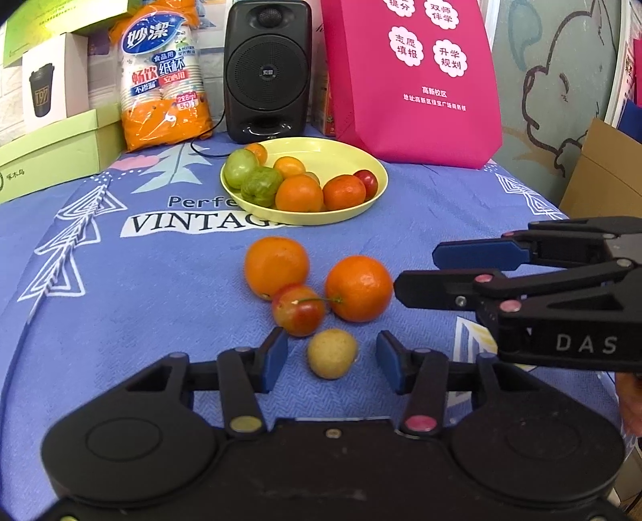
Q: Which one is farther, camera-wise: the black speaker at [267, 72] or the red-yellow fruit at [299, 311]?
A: The black speaker.
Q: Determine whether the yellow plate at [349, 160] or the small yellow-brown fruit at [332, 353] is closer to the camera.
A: The small yellow-brown fruit.
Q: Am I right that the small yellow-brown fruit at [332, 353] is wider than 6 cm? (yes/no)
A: No.
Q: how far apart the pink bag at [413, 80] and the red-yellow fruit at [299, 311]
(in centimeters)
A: 39 cm.
